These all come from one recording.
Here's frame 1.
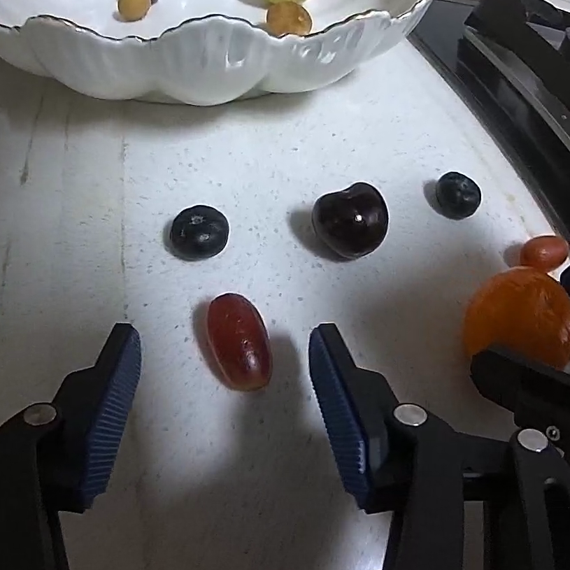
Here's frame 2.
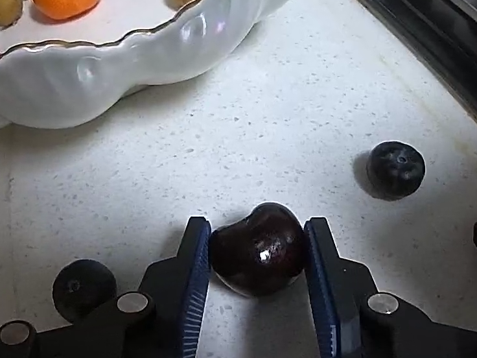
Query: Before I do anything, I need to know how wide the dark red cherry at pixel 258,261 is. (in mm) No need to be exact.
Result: 29 millimeters
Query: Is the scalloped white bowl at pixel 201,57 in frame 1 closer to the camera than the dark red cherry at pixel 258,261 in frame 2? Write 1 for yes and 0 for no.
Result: 0
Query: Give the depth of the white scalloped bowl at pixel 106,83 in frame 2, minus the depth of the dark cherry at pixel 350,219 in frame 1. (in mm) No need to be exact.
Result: -31 millimeters
